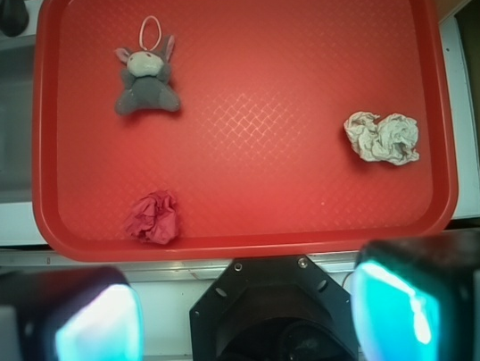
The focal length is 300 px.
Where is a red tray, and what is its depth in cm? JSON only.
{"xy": [274, 15], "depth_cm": 29.8}
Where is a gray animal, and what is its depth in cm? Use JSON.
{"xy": [145, 83], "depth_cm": 26.1}
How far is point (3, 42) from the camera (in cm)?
30.2
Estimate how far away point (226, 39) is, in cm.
29.7
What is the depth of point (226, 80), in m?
0.29
